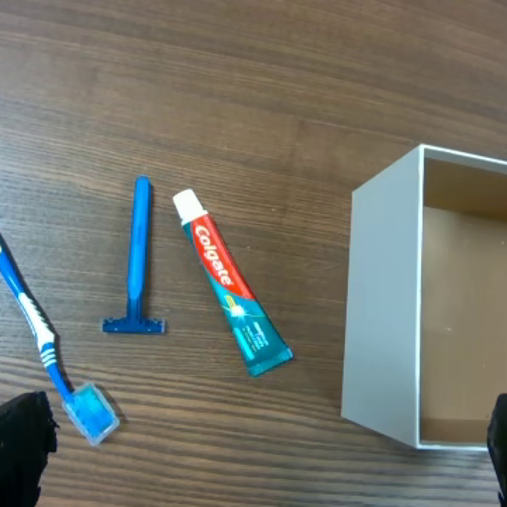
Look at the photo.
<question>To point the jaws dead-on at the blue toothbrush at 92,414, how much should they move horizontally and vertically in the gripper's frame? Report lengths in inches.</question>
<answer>In the gripper frame, pointing the fingers straight at the blue toothbrush at 92,414 calls for a shift of 4.6 in to the left and 6.0 in down.</answer>
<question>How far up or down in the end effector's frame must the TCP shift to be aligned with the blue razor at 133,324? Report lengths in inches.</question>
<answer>The TCP, moving up or down in the tool frame to center on the blue razor at 133,324, needs to go 4.3 in down.</answer>
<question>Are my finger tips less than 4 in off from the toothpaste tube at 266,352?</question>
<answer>no</answer>
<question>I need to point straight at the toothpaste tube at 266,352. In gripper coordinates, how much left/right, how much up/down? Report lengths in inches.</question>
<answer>Aligning the claw with the toothpaste tube at 266,352 in the gripper's frame takes 0.1 in to the left and 5.5 in down.</answer>
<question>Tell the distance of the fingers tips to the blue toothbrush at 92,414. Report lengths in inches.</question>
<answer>The fingertips are 9.7 in from the blue toothbrush at 92,414.</answer>
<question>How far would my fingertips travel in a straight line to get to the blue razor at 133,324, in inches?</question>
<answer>9.5 in, roughly.</answer>
